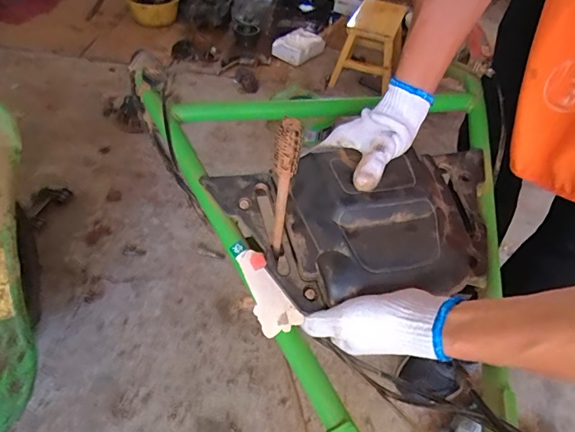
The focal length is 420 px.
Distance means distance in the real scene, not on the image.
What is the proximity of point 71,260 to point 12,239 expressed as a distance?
47.2 cm

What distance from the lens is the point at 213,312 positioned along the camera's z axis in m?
0.89

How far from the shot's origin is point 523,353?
314 millimetres

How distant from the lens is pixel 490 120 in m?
0.58

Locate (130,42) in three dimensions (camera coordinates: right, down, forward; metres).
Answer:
(-0.587, -0.650, 1.562)

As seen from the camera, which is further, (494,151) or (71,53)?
(71,53)

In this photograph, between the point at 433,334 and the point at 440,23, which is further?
the point at 440,23

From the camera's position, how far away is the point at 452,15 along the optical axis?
0.43 meters

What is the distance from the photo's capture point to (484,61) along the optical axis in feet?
2.10

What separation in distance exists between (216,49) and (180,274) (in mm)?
993

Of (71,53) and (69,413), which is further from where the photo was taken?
(71,53)

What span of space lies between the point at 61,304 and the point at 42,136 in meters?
0.54

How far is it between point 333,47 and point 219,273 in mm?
1151

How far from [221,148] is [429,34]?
2.913ft

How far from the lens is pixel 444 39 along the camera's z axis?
44.4cm

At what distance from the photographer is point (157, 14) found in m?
1.64

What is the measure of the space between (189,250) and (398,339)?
0.70 metres

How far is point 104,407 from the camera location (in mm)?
740

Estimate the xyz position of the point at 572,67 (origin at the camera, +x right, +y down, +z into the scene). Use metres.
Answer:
(0.342, -0.178, 0.501)

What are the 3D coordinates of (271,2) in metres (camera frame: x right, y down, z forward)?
(-0.077, -1.000, 1.959)

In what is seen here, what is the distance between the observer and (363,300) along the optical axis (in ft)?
1.29

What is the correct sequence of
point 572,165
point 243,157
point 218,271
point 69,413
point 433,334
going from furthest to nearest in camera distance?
point 243,157 → point 218,271 → point 69,413 → point 572,165 → point 433,334

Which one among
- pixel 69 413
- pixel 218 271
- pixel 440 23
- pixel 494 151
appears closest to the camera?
pixel 440 23
